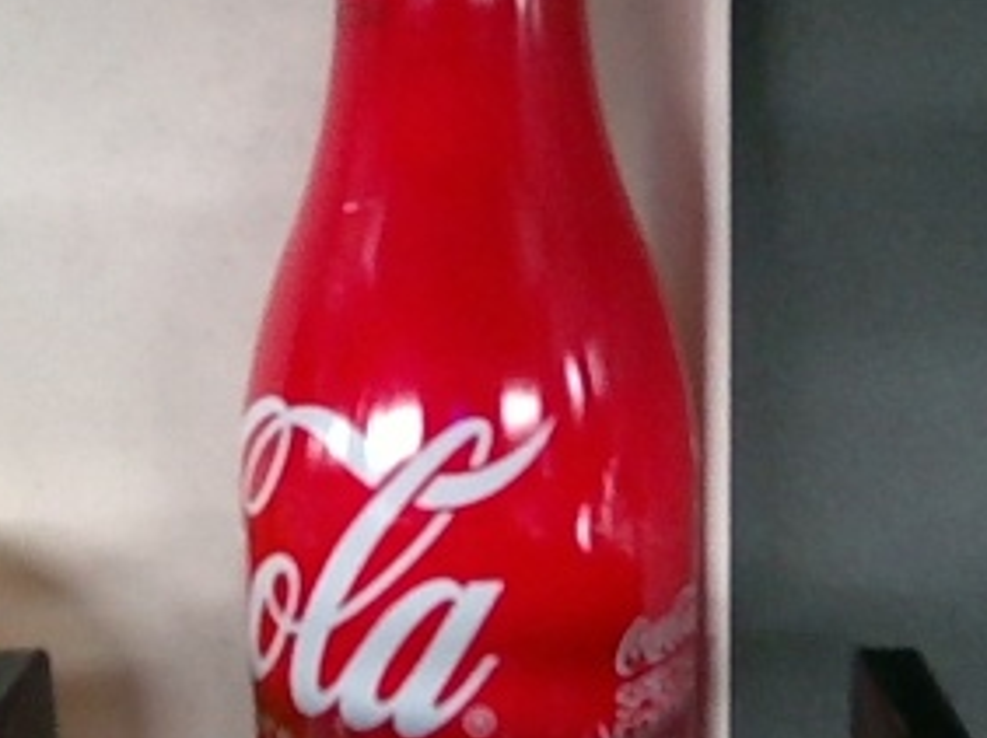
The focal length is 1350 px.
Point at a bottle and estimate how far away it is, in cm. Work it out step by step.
Position in the image: (474, 522)
Opposite edges: (253, 382), (684, 382)
Apparent size = 684 - 253 = 431 px
Real size ~ 4.6 cm
Distance = focal length * real size / apparent size = 1350 * 4.6 / 431 = 14.4 cm
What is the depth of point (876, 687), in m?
0.127
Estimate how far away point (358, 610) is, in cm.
13.4
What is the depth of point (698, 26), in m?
0.177
